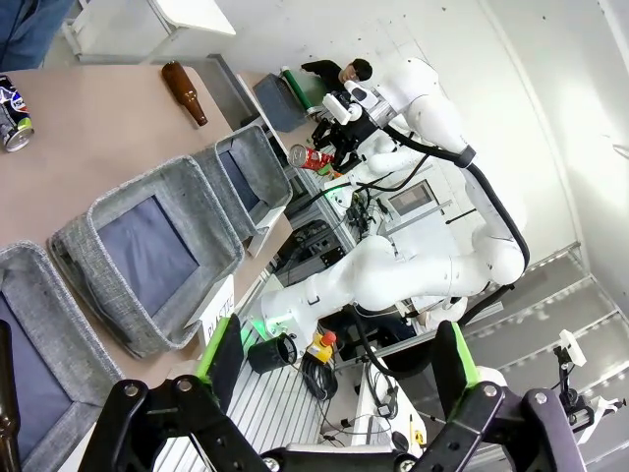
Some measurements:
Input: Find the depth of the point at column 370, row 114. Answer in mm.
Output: I'd say 726 millimeters.
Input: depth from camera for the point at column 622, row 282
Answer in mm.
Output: Estimated at 2171 millimeters.
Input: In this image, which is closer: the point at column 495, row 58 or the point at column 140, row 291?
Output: the point at column 140, row 291
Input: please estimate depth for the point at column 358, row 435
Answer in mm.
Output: It's 926 millimeters away.
